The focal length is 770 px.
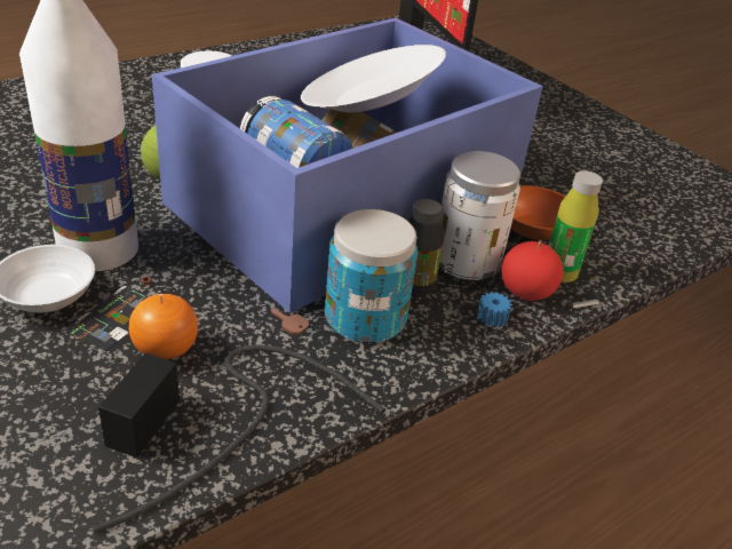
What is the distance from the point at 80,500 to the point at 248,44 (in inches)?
38.51

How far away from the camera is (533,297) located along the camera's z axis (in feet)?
2.801

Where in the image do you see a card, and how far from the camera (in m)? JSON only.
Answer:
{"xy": [108, 319], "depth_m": 0.787}

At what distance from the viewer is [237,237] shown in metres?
0.849

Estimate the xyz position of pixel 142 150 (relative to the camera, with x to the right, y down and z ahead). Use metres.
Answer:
(-0.281, -0.156, 0.968)

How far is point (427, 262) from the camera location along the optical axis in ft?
2.742

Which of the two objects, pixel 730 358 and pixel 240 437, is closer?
pixel 240 437

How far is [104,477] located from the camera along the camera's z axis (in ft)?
2.094

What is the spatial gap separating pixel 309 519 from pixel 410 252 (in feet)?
3.089

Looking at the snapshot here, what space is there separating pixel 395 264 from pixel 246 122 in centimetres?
25.7

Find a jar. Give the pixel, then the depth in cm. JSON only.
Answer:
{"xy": [477, 214], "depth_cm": 83.4}

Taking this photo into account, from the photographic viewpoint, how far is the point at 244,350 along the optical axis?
765 mm

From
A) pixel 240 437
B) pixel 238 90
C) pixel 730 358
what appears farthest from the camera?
pixel 730 358

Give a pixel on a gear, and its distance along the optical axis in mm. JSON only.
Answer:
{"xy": [494, 309], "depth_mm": 825}

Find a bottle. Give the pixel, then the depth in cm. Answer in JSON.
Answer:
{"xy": [427, 245], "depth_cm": 82.1}

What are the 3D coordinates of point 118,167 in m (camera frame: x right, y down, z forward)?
(-0.255, -0.110, 0.795)

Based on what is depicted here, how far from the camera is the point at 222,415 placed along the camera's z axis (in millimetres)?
702

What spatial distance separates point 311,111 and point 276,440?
1.699 feet

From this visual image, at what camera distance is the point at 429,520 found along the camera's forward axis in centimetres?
154.6

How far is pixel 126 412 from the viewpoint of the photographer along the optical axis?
2.063ft

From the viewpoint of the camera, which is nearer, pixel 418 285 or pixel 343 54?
pixel 418 285
